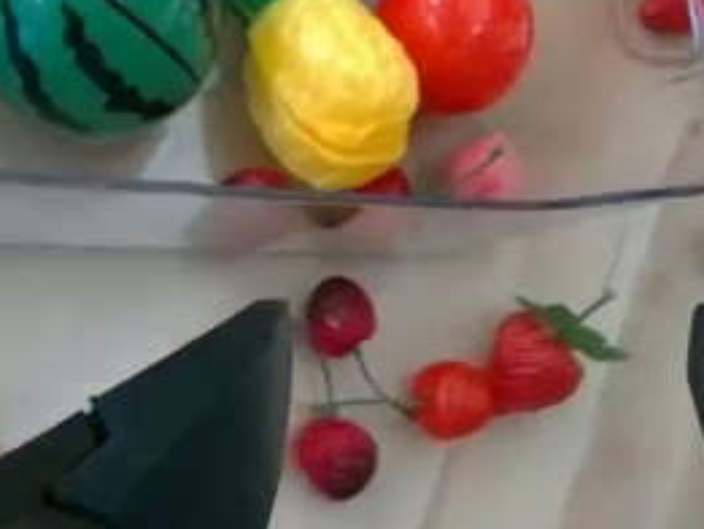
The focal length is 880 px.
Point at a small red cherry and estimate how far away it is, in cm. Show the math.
Pixel: (338, 309)
Edge pixels: (341, 276), (341, 354)
Apparent size = 354 - 276 = 78 px
Physical size ≈ 2.3 cm
Depth = focal length × physical size / apparent size = 880 × 2.3 / 78 = 25.9 cm
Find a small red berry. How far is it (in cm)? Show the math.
Pixel: (333, 443)
Edge pixels: (304, 423), (365, 484)
Apparent size = √((365 - 304)² + (484 - 423)²) = 86 px
Physical size ≈ 2.4 cm
Depth = focal length × physical size / apparent size = 880 × 2.4 / 86 = 24.6 cm
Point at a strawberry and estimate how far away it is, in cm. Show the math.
Pixel: (543, 336)
Edge pixels: (490, 362), (607, 341)
Apparent size = √((607 - 490)² + (362 - 341)²) = 119 px
Physical size ≈ 3.8 cm
Depth = focal length × physical size / apparent size = 880 × 3.8 / 119 = 28.1 cm
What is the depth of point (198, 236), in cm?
25.6
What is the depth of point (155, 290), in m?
0.246
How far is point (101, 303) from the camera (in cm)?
23.8
